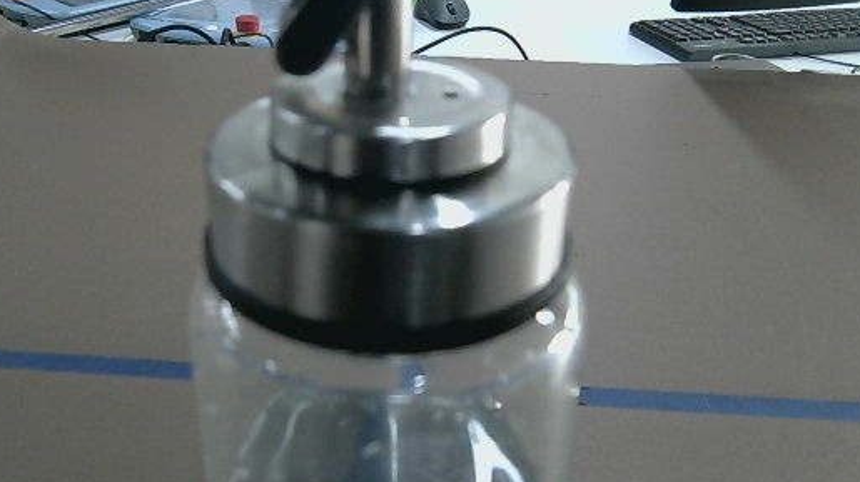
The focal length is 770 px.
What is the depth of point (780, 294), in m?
0.36
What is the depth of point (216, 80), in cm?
58.9
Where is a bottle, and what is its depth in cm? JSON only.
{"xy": [388, 307], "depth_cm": 9.2}
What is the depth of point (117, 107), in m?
0.54
